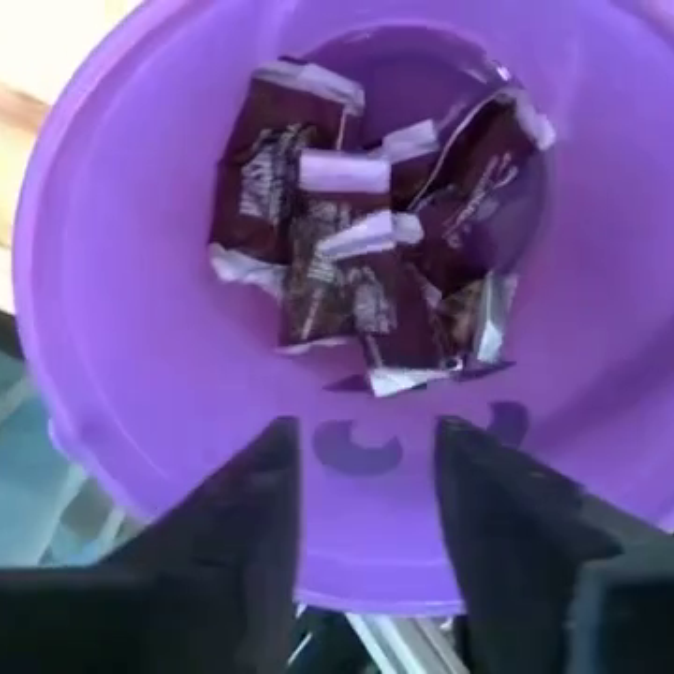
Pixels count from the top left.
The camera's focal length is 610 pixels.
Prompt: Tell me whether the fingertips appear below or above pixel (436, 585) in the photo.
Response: above

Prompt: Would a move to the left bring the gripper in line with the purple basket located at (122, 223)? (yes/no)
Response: yes

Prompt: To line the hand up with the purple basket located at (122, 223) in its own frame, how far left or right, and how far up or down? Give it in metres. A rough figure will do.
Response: 0.06 m left / 0.03 m up

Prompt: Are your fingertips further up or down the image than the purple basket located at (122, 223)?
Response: down

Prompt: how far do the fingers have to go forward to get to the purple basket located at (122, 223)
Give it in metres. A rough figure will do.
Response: 0.05 m

